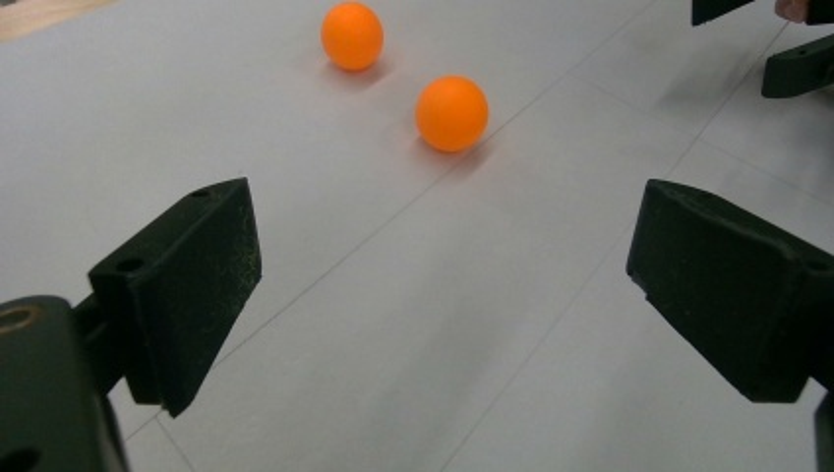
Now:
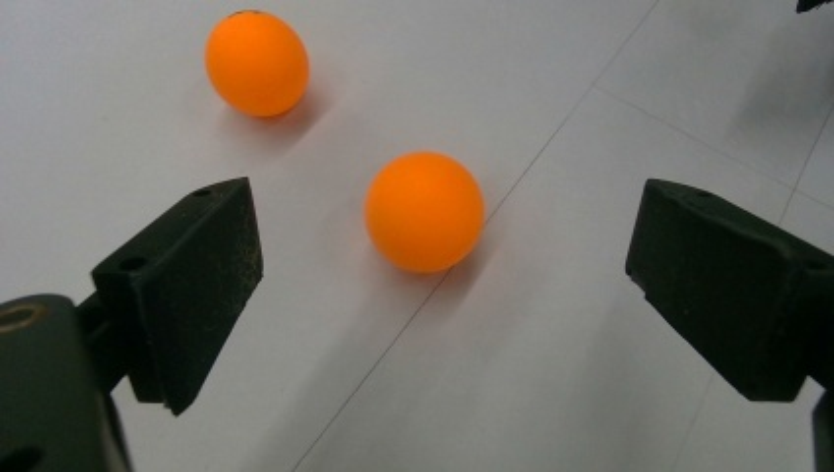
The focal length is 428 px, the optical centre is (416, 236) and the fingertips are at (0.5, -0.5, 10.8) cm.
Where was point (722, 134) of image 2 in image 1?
[652, 105]
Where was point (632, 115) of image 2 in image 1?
[592, 91]
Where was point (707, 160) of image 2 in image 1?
[639, 119]
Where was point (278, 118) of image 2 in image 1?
[358, 73]
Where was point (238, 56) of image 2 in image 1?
[344, 24]
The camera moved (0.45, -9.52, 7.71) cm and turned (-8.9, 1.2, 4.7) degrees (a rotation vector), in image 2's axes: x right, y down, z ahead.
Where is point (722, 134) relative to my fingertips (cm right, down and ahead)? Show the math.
Same point in image 1: (652, 105)
Lens distortion: small
With the camera's turn undone = (652, 105) rotated by (8.9, -1.2, -4.7) degrees = (641, 10)
Parallax in y = 10 - 134 = -124 px
Pixels from centre = 10 - 236 = -226 px
Depth = (focal length · move down - pixels from centre · move ahead) / parallax = (428 · (-9.52) - (-226) · 7.71) / (-124) = (-4074.56 - (-1742.46)) / (-124) = -2332.1 / (-124) = 18.8 cm
Right of the camera ≈ 13.6 cm
Down from the camera ≈ -4.5 cm
From the fingertips = (right, down, depth) - fingertips = (13.6, -4.5, 18.8) - (0.5, -0.5, 10.8) = (13.1, -4.0, 8.0) cm
Would closing now pinch that exact spot? no
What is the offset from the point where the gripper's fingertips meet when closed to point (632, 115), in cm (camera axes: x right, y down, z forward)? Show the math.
Same point in image 1: (592, 91)
Lens distortion: small
With the camera's turn undone = (592, 91) rotated by (8.9, -1.2, -4.7) degrees = (578, -1)
Parallax in y = -1 - 115 = -116 px
Pixels from centre = -1 - 236 = -237 px
Depth = (focal length · move down - pixels from centre · move ahead) / parallax = (428 · (-9.52) - (-237) · 7.71) / (-116) = (-4074.56 - (-1827.27)) / (-116) = -2247.29 / (-116) = 19.4 cm
Right of the camera = (x - centre x) · depth / focal length = (632 - 416) · 19.4 / 428 = 9.8 cm
Down from the camera = (y - centre y) · depth / focal length = (115 - 236) · 19.4 / 428 = -5.5 cm
From the fingertips = (right, down, depth) - fingertips = (9.8, -5.5, 19.4) - (0.5, -0.5, 10.8) = (9.3, -5.0, 8.6) cm
Would closing now pinch that exact spot? no
